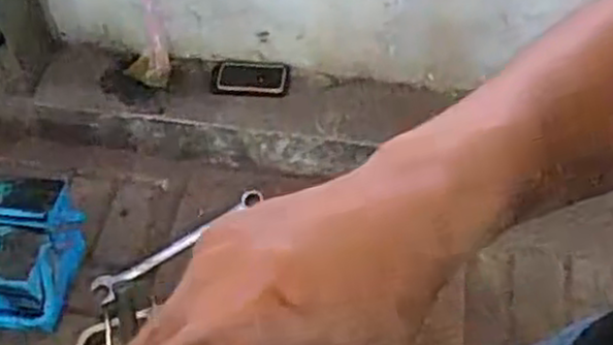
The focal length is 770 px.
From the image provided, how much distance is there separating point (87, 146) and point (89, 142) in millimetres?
17

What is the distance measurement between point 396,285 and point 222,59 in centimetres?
151.1

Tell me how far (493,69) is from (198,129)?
63.2 cm

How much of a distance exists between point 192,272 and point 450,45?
1.417m

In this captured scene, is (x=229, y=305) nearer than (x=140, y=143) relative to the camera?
Yes

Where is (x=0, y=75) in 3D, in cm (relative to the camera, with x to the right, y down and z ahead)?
(-69.4, -21.8, 168.5)

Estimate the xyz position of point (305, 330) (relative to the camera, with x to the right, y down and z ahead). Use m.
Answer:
(-0.001, 0.051, 0.258)

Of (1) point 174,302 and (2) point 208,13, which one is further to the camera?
(2) point 208,13

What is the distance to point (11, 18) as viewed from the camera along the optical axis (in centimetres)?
159.5

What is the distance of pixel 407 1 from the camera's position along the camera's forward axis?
1548mm

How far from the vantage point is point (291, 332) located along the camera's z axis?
0.256 m

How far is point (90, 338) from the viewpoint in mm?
1465

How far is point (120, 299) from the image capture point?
1516 millimetres

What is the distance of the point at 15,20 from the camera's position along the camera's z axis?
160.4 cm

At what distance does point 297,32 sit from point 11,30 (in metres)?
0.625

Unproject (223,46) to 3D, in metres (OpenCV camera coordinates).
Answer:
(-0.189, -0.284, 1.709)

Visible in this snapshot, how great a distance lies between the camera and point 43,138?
1.717 m

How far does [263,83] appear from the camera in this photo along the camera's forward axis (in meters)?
1.724

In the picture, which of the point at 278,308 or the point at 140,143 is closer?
the point at 278,308

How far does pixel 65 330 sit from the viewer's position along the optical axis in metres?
1.481

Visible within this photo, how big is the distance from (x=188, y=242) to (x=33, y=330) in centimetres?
36.1
